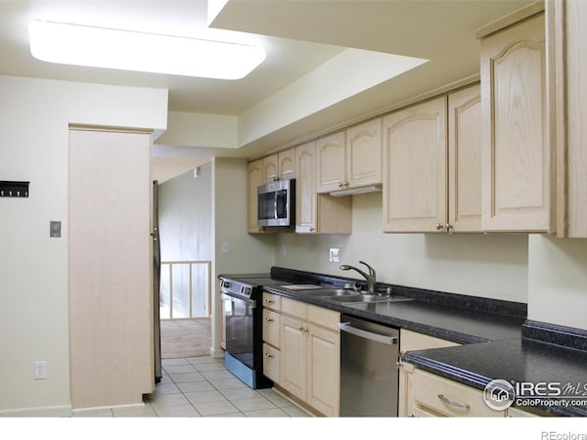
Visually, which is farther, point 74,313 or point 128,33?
point 74,313

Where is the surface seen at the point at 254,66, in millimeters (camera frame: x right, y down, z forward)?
(-233, -922, 3284)

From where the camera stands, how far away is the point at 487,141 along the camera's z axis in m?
2.10

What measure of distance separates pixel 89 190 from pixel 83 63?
1.01 m

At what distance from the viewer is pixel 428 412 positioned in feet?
6.21

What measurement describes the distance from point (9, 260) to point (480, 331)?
3.05m

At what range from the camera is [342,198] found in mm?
4338

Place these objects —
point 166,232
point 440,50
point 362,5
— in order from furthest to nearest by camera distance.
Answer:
point 166,232
point 440,50
point 362,5

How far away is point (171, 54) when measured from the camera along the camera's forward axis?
125 inches

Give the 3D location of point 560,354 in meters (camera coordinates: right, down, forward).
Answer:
(0.92, 0.46, 1.88)

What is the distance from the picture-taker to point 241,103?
4.54m

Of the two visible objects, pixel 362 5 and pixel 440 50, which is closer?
pixel 362 5

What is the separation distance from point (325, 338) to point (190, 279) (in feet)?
16.9

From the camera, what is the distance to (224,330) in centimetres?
535

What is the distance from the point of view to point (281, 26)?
2109 mm

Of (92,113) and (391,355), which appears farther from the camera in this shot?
(92,113)

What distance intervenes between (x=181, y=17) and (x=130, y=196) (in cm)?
163

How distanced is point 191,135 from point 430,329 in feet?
10.4

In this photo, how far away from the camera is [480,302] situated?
296 cm

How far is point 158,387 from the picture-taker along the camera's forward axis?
4494 millimetres

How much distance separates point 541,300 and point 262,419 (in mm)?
1568

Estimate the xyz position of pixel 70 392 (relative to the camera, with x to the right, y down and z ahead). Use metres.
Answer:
(-1.57, 1.22, 3.84)

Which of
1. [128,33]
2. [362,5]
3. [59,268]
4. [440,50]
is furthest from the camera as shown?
[59,268]
